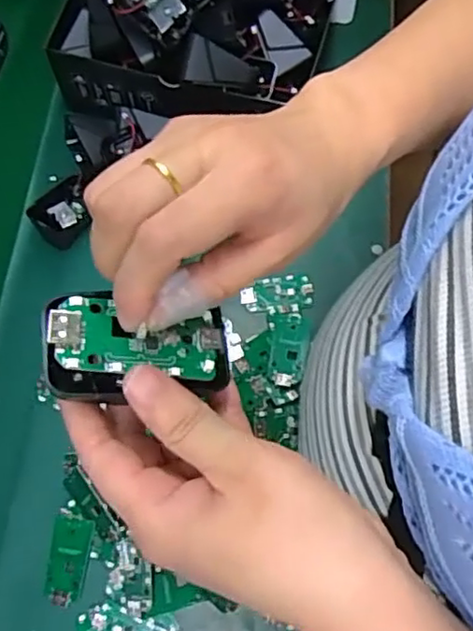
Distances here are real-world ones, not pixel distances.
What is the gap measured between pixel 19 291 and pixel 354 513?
0.438 m

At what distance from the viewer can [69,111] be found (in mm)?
621

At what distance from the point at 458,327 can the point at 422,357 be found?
23 millimetres

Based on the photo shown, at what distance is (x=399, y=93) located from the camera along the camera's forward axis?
27.5cm

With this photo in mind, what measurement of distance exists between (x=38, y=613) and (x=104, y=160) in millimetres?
385

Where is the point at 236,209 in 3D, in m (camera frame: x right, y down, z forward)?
(0.000, -0.035, 0.209)

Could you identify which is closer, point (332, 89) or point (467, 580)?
point (467, 580)

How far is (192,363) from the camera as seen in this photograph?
241mm

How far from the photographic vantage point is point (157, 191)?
8.14 inches

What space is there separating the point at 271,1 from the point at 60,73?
0.209 m

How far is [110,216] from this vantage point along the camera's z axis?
0.205m

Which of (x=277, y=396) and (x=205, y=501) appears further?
(x=277, y=396)

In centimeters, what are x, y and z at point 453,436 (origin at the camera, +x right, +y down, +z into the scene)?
(7.3, 4.0, 21.6)

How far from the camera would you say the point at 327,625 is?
195mm

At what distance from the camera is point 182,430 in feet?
0.712

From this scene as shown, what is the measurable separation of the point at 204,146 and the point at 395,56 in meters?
0.126

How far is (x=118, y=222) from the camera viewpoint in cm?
20.5

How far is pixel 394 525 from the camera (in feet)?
1.079

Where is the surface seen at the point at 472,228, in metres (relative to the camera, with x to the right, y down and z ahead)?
(0.087, -0.032, 0.233)

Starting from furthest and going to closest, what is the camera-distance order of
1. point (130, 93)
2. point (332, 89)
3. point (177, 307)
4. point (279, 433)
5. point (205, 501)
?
point (130, 93) > point (279, 433) > point (332, 89) > point (177, 307) > point (205, 501)

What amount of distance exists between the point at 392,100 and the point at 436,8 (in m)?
0.084

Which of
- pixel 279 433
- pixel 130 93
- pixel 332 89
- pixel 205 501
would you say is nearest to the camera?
pixel 205 501
